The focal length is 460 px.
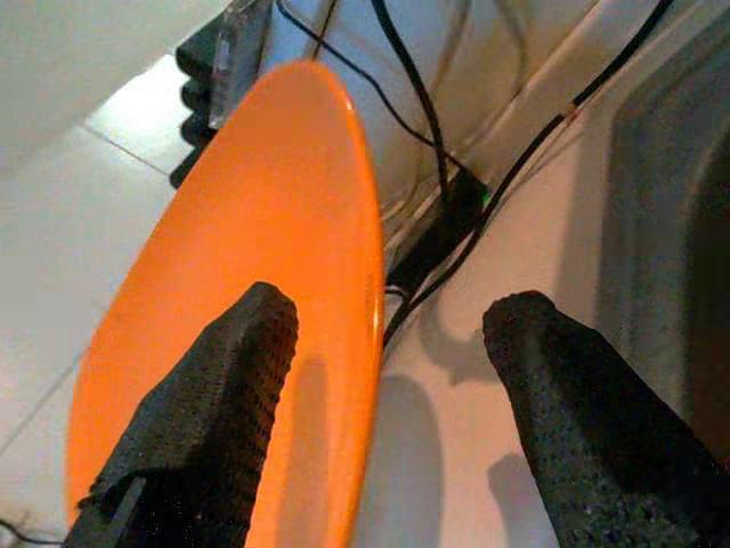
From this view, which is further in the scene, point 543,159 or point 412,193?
point 412,193

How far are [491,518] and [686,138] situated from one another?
0.595 ft

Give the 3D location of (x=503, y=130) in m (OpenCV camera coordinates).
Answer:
(0.113, -0.110, 0.362)

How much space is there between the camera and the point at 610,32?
0.926ft

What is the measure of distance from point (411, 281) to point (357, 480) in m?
0.378

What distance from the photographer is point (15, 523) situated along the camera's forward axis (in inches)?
23.40

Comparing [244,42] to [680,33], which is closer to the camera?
[680,33]

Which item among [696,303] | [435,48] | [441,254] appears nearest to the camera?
[696,303]

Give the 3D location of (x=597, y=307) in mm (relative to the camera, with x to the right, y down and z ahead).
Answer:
(99, 17, 190)

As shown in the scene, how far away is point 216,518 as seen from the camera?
6.4 centimetres

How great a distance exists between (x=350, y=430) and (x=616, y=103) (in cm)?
26.4

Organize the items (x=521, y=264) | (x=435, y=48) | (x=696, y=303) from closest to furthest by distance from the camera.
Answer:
(x=696, y=303), (x=521, y=264), (x=435, y=48)

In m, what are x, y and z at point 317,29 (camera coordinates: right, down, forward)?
(-0.034, -0.180, 0.342)

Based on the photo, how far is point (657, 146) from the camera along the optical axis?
0.693ft

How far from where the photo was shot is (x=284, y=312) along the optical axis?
98 mm

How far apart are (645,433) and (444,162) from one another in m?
0.308

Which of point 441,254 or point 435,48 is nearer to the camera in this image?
point 435,48

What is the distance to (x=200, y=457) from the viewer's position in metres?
0.060

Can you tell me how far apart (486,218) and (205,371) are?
12.84 inches

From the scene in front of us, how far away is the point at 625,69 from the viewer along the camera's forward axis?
27.6 centimetres

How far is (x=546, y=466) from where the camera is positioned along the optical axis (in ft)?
0.237

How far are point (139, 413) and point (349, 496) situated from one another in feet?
0.134

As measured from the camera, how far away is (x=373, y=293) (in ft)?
0.329
